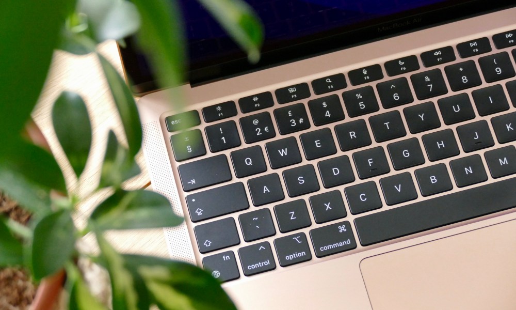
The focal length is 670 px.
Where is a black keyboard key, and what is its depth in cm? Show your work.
Location: (217, 202)
Edges: (188, 209), (246, 195)
Apparent size = sqrt((246 - 188)^2 + (209 - 195)^2) = 60 px
Physical size ≈ 3.3 cm
Depth = focal length * physical size / apparent size = 670 * 3.3 / 60 = 36.9 cm
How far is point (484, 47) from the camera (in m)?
0.39
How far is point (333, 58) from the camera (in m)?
0.39
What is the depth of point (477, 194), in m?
0.37
